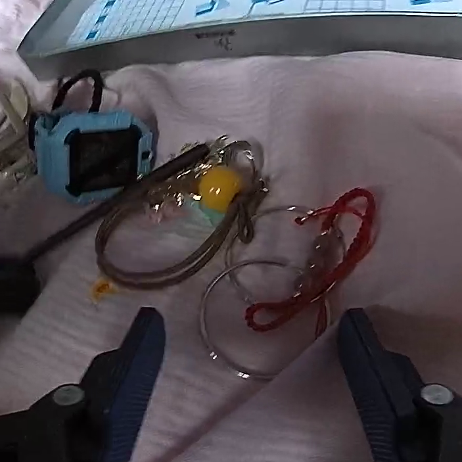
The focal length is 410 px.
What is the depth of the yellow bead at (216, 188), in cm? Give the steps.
True size ≈ 1.8 cm
Opposite edges: (205, 206), (231, 168)
Apparent size = √((231 - 205)² + (206 - 168)²) = 46 px
Distance = focal length · true size / apparent size = 410 · 1.8 / 46 = 16.0 cm
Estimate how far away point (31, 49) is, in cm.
27.6
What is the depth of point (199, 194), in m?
0.17
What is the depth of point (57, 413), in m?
0.07
